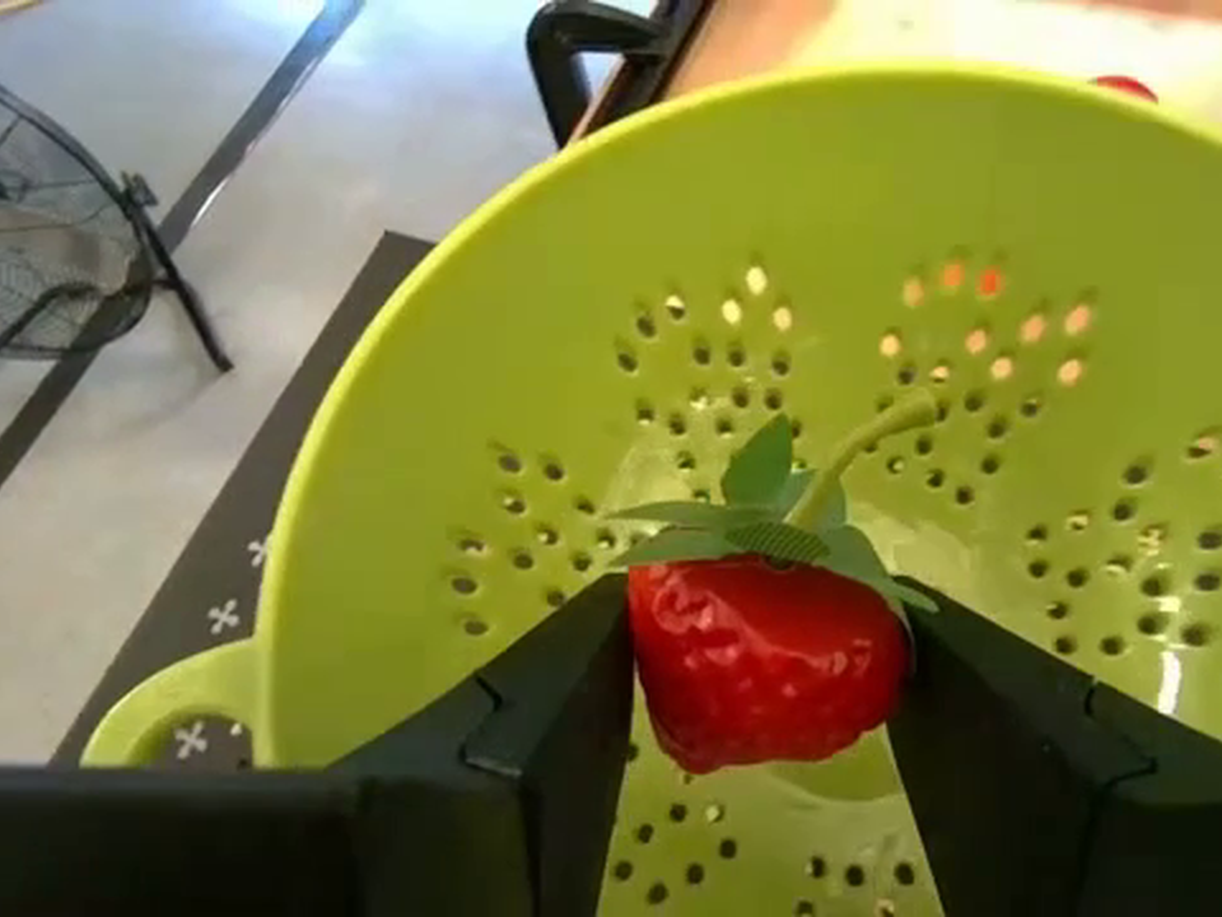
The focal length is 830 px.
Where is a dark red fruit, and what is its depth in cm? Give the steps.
Location: (767, 640)
Endpoints: (641, 673), (904, 643)
Size in pixels = √((904 - 641)² + (673 - 643)²) = 265 px
Physical size ≈ 2.9 cm
Depth = focal length × physical size / size in pixels = 830 × 2.9 / 265 = 9.1 cm
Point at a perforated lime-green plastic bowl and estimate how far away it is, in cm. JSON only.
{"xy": [826, 240], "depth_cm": 14.1}
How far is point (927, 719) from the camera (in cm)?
8.7
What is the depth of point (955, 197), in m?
0.13
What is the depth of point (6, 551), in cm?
133.1
